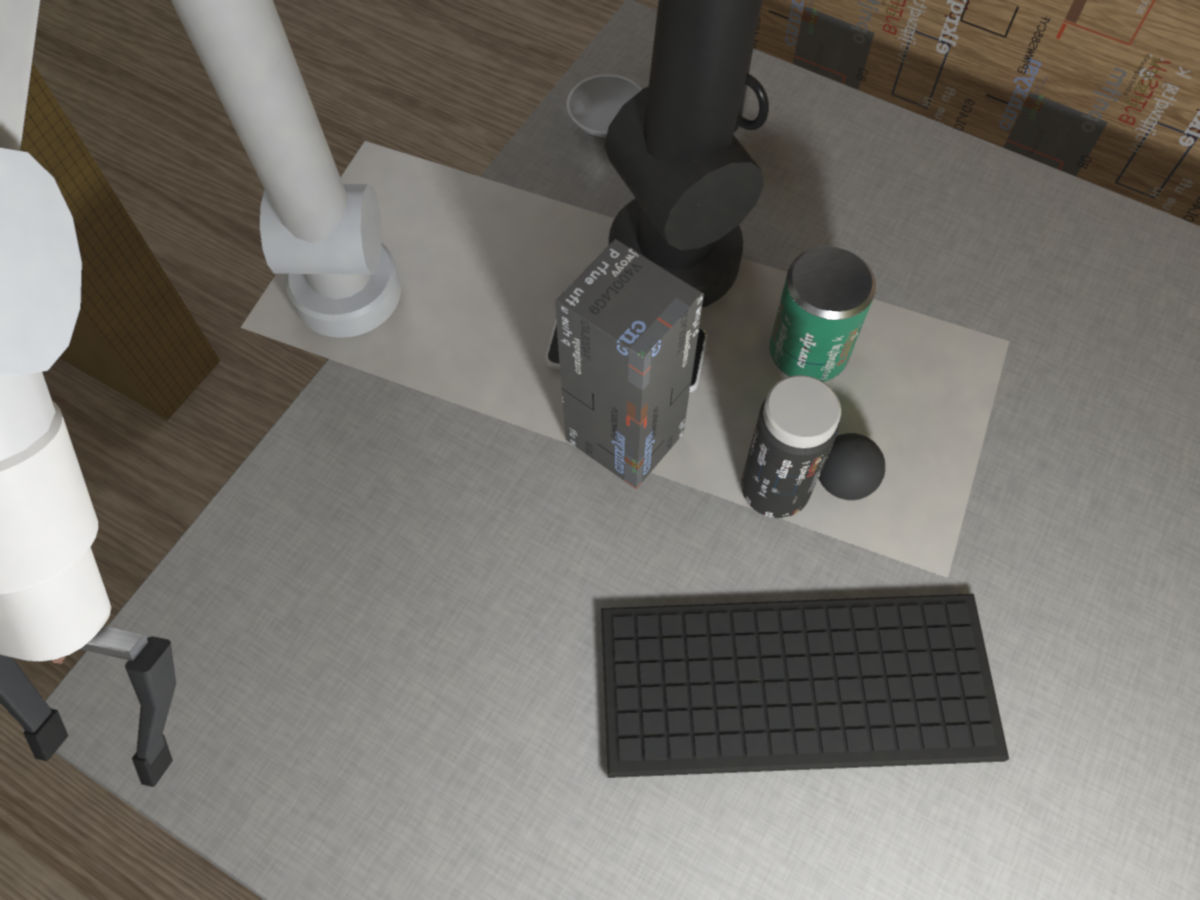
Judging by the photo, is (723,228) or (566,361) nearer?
(566,361)

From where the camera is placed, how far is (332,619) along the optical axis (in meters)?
0.833

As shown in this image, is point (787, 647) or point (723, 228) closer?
point (787, 647)

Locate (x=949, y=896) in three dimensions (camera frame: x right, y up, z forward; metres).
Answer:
(0.251, -0.320, 0.737)

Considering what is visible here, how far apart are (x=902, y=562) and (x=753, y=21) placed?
0.440 meters

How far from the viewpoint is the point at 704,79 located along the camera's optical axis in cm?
75.1

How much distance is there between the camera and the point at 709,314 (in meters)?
0.966

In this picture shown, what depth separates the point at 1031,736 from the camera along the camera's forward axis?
2.585ft

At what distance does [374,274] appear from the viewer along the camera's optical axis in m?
0.946

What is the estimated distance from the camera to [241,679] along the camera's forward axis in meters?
0.811

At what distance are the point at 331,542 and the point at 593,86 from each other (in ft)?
1.815

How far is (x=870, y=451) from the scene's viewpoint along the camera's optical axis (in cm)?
83.8

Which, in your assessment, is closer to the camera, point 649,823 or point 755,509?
point 649,823

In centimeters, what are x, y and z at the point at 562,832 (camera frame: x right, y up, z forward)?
(-2.8, -28.2, 75.8)

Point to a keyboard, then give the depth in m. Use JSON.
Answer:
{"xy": [798, 686], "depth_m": 0.789}

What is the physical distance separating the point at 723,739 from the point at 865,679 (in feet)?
0.396

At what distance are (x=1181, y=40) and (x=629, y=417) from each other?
767 millimetres

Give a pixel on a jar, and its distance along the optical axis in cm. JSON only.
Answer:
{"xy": [790, 445], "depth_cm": 75.5}

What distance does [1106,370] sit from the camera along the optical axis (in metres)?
0.936
